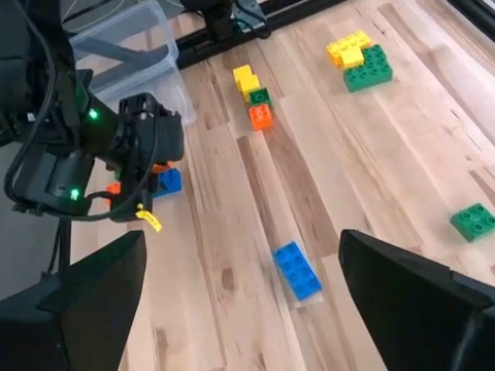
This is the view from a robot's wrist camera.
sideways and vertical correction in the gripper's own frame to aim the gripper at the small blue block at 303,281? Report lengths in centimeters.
9.5cm right, then 19.2cm down
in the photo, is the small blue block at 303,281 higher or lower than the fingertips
lower
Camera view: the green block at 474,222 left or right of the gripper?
right
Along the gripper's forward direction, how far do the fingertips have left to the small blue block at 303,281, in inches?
9.3in
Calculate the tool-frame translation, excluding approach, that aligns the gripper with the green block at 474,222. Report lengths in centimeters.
28.1cm right, then 11.4cm down
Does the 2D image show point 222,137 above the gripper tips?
yes
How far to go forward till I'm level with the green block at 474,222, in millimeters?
239mm
